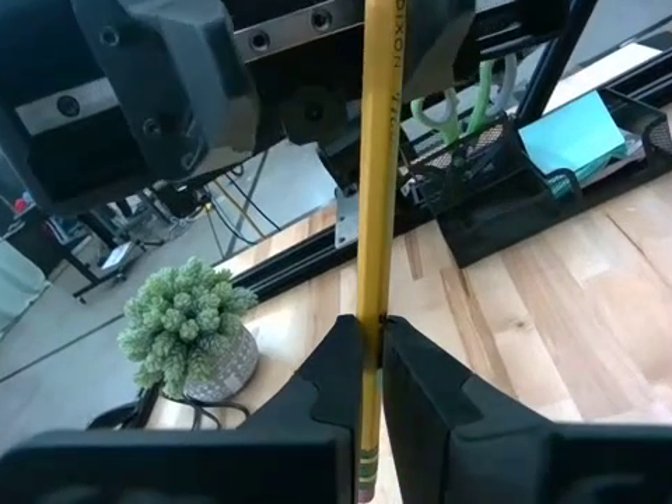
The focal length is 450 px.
Operator: What distance is the spot at (x=23, y=342) from the camera at in mm? No need to be exact. Digits only.
Robot: 3930
Operator: Estimate depth: the yellow pencil located at (x=377, y=196). [mm] No need to be exact. Digits only.
Robot: 92
Operator: farther from camera: the spot at (x=483, y=151) or the spot at (x=384, y=58)?
Robot: spot at (x=483, y=151)
Operator: If I drew a straight line from the yellow pencil located at (x=377, y=196) to the spot at (x=18, y=233), how long would it be in mm? No need to be exact. Digits only.
Robot: 4545
Operator: Need depth of the spot at (x=119, y=389) from the camera. [mm] No need to be exact. Digits only.
Robot: 2361
Operator: What's the distance from my viewpoint to the spot at (x=336, y=350) in mm? No need to be exact. Digits only.
Robot: 85
